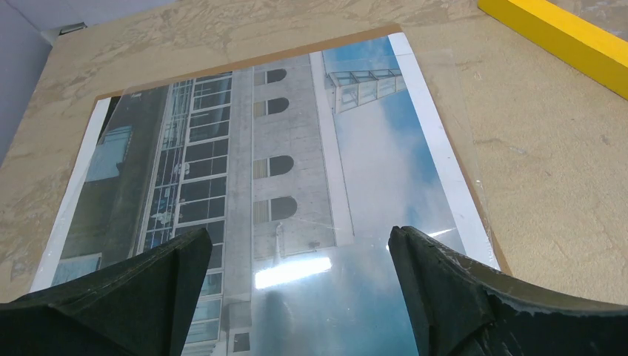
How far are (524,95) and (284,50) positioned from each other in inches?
8.13

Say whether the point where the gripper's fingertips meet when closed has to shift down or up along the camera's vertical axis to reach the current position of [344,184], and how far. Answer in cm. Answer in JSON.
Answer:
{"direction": "up", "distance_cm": 2.3}

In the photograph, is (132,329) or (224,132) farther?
(224,132)

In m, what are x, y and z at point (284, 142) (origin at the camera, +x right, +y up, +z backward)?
(-0.026, 0.029, -0.243)

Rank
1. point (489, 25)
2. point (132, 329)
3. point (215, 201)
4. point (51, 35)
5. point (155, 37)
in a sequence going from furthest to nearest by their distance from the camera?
point (51, 35)
point (155, 37)
point (489, 25)
point (215, 201)
point (132, 329)

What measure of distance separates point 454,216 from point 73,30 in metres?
0.523

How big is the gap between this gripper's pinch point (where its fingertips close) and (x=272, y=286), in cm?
5.9

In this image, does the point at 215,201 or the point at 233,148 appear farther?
the point at 233,148

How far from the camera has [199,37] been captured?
342 millimetres

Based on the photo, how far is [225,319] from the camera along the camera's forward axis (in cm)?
18.4

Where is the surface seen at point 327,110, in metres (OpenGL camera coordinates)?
(0.007, 0.056, -0.253)

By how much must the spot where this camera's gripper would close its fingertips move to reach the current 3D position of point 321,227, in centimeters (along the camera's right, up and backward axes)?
(0.9, -0.4, -5.5)

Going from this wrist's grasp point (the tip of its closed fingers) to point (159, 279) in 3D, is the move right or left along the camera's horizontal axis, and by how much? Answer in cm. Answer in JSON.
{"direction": "left", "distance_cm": 4.4}

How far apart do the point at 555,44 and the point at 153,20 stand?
1.359 ft

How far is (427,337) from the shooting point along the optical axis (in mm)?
112

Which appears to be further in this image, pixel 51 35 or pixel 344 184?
pixel 51 35

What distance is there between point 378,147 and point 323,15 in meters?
0.178

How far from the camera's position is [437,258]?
103 mm

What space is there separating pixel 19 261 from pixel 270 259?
0.636 feet

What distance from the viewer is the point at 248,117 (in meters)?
0.264

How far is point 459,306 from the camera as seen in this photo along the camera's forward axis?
0.086 metres

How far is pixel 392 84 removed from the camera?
25.6cm

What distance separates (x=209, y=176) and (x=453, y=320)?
0.197 meters

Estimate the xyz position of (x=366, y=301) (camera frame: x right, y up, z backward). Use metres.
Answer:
(0.026, -0.067, -0.176)

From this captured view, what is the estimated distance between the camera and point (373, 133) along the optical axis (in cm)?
23.4

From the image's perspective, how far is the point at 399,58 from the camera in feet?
0.885

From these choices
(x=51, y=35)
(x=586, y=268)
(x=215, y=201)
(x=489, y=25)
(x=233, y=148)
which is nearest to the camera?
(x=586, y=268)
